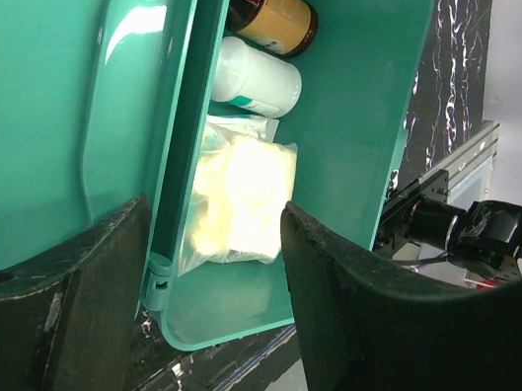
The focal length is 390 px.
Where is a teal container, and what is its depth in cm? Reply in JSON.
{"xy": [65, 40], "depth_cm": 13.0}
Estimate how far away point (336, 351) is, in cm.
7.4
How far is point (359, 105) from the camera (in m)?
0.27
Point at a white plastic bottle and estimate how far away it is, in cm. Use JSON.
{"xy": [255, 81], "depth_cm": 26.6}
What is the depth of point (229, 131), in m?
0.24
